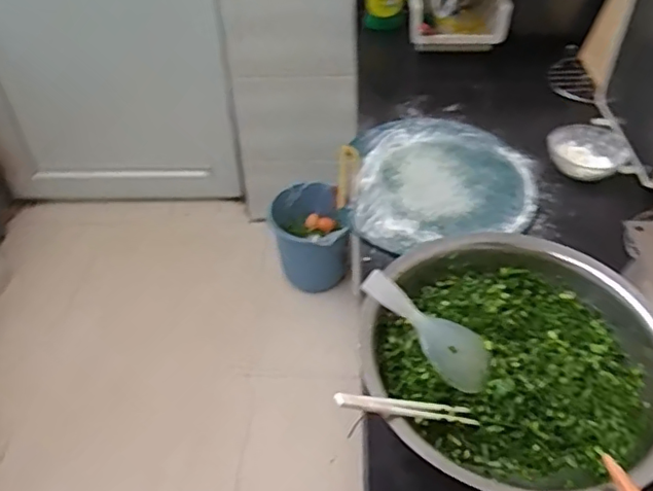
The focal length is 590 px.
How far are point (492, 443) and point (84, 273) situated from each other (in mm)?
1623

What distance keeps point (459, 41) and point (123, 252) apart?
1.330 meters

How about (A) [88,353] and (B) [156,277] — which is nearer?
(A) [88,353]

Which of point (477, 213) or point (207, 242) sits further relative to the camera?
point (207, 242)

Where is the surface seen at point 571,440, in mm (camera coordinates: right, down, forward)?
(275, 218, 696)

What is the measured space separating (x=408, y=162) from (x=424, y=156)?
0.034 metres

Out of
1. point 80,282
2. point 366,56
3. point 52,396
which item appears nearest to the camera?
point 366,56

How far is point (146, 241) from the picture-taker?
207.7 centimetres

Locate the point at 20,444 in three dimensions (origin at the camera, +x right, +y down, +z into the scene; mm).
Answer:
(-783, 506, 1510)

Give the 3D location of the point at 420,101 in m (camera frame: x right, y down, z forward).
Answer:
(0.196, -0.304, 1.245)

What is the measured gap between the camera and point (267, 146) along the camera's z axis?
1913 millimetres

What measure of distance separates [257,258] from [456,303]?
131.1cm

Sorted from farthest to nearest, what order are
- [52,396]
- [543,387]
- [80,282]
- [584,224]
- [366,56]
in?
[80,282] > [52,396] > [366,56] > [584,224] > [543,387]

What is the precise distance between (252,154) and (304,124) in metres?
0.216

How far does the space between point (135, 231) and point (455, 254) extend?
155.1 cm

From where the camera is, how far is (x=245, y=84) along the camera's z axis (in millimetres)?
1770

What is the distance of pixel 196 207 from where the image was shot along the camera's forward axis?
7.112ft

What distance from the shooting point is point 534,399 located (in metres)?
0.687

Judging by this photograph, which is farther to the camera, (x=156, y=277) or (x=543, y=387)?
(x=156, y=277)

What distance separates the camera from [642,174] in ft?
3.378

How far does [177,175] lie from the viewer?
7.065 ft

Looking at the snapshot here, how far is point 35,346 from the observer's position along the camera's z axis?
176.1cm

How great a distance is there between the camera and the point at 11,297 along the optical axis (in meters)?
1.818
